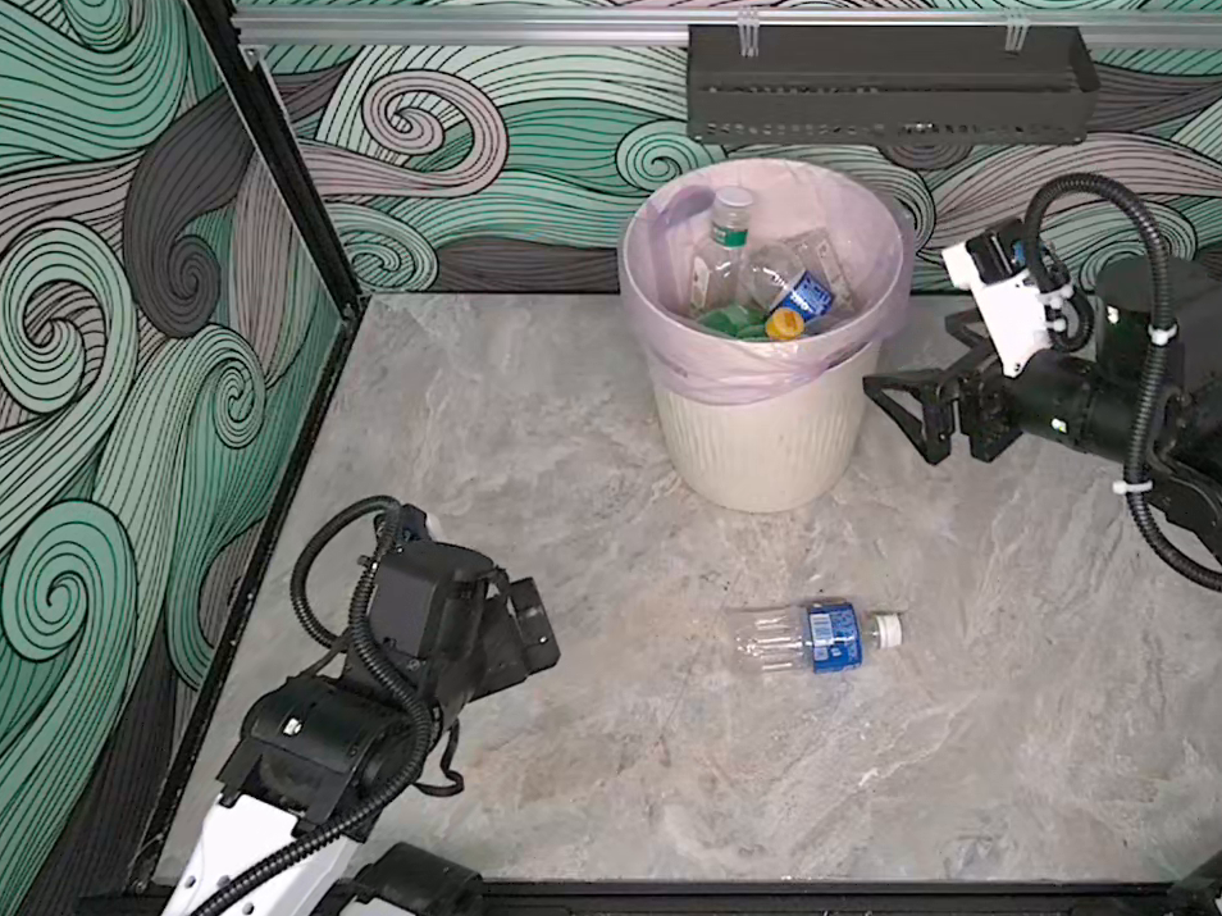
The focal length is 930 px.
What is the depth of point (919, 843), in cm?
81.1
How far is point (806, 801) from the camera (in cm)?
83.4
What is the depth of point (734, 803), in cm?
83.0
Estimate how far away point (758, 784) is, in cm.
84.3
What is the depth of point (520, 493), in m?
1.040
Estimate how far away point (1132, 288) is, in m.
0.504
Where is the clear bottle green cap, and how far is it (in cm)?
(725, 282), 97.1 cm
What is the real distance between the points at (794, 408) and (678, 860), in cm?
40.3
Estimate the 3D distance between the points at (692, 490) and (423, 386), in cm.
37.1
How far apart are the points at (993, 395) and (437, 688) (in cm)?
38.6
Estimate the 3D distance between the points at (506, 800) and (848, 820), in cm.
30.6
